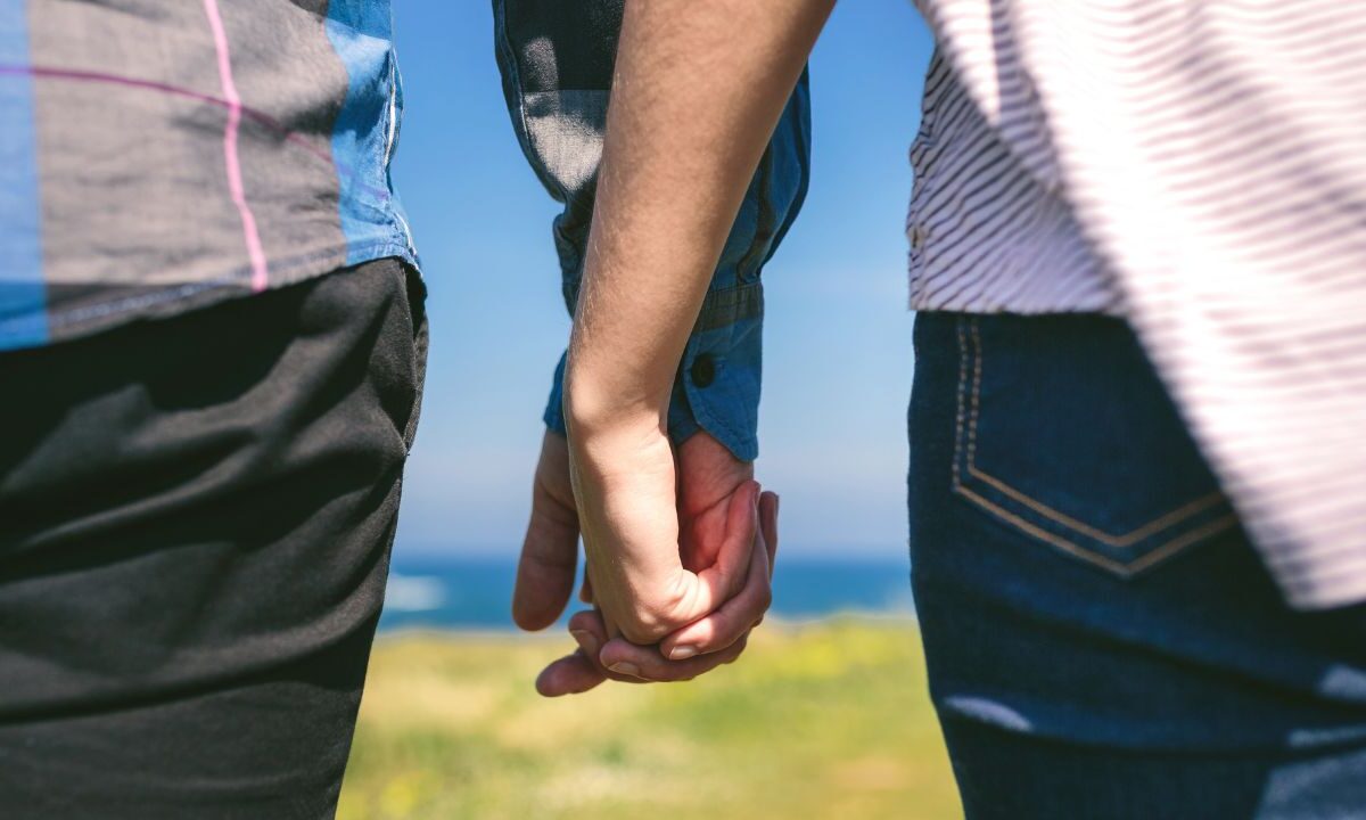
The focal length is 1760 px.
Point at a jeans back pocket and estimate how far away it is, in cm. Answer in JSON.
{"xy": [1078, 442], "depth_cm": 88.8}
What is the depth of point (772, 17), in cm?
95.5
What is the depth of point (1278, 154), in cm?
84.1
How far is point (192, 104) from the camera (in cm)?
92.5
